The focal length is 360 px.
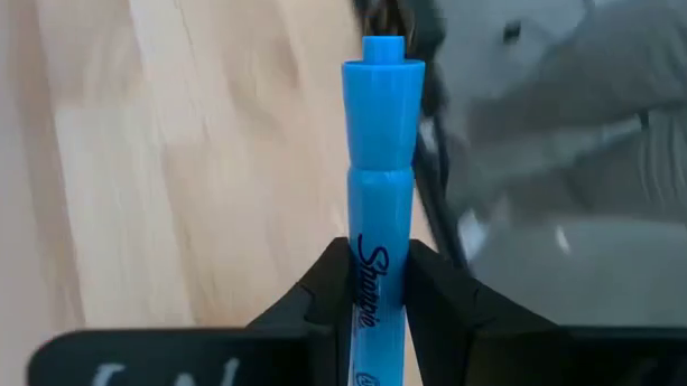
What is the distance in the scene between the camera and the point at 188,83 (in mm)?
217

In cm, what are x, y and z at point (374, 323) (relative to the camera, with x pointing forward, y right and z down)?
(9.3, 0.8, 3.4)

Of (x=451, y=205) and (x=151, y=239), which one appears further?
(x=451, y=205)

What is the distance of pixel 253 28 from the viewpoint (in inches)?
9.47

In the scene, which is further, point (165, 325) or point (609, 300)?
point (609, 300)

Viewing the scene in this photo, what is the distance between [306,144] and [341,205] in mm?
44

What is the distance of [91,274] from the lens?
0.175 meters

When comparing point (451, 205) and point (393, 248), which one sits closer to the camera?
point (393, 248)

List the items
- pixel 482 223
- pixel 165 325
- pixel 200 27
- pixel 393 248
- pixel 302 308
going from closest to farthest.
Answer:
pixel 302 308, pixel 393 248, pixel 165 325, pixel 200 27, pixel 482 223

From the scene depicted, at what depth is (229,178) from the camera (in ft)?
0.682

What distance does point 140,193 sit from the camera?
192 millimetres

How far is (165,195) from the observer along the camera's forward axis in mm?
195

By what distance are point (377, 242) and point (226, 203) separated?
0.138 metres

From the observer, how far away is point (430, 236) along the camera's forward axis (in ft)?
0.776

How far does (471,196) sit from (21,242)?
10.06 inches

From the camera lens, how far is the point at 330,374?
5.1 cm

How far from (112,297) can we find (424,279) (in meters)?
0.164

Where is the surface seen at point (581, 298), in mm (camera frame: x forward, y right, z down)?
(260, 173, 77)

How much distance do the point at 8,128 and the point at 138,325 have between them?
11.9cm

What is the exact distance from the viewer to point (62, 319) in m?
0.166

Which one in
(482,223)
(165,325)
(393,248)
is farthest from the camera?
(482,223)

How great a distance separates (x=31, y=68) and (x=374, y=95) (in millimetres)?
214

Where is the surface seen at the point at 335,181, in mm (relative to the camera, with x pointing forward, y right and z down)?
(227, -5, -7)
